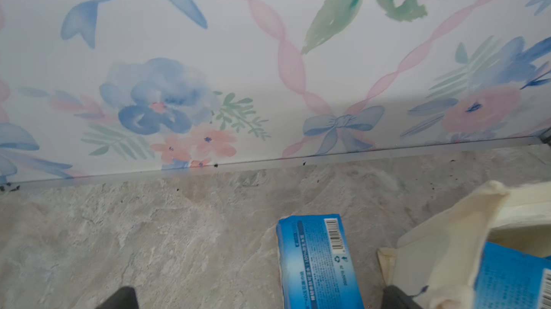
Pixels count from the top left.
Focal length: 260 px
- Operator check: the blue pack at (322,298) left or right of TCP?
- Right.
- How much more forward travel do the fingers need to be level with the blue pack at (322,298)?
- ~141 millimetres.
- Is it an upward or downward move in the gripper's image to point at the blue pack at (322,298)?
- Down.
